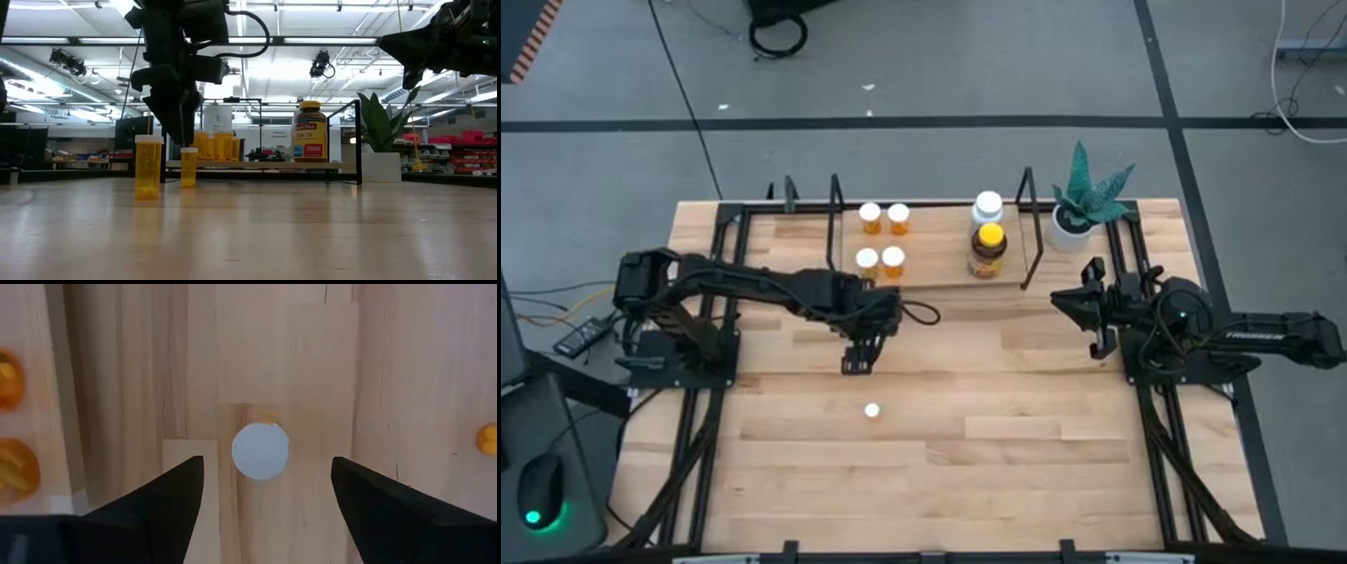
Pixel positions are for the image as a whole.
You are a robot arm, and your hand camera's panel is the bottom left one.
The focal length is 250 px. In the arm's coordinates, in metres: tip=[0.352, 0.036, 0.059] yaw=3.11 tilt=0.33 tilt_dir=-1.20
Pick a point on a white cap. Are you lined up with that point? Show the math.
White cap: at (260, 449)
Where the gripper would land: (274, 465)
Gap right in the image ≈ -0.007 m
Gap up in the image ≈ 0.008 m
Image right, in the arm's axes = (cos(yaw), sin(yaw)) = (cos(3.11), sin(3.11)) = (-1.000, 0.032)
Image up, in the arm's axes = (-sin(yaw), cos(yaw)) = (-0.032, -1.000)
Move = gap right · image right + gap up · image up = -0.007 · (-1.000, 0.032) + 0.008 · (-0.032, -1.000) = (0.007, -0.008) m
Goal = tip + move = (0.352, 0.036) + (0.007, -0.008) = (0.359, 0.028) m
Length of the move = √(0.007² + (-0.008)²) = 0.011 m
Lined up (within 0.02 m)? 0.011 < 0.02, so yes
